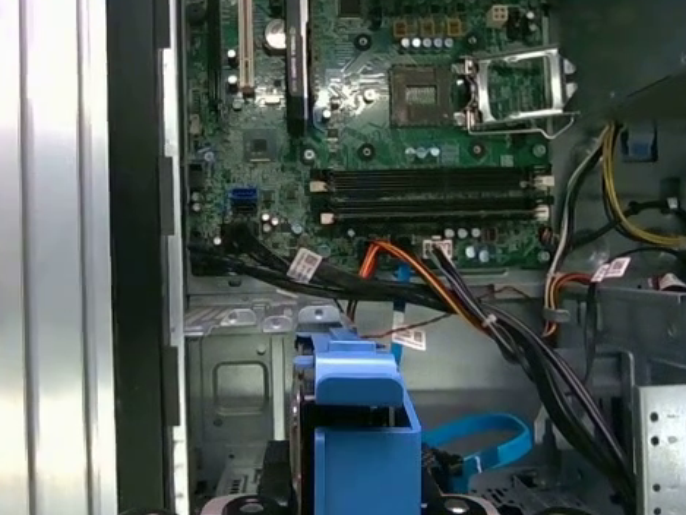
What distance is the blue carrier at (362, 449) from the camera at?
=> about 4.5 inches
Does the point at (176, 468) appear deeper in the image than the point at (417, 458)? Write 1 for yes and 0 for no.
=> 1
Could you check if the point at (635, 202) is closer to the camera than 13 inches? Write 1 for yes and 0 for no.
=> 0
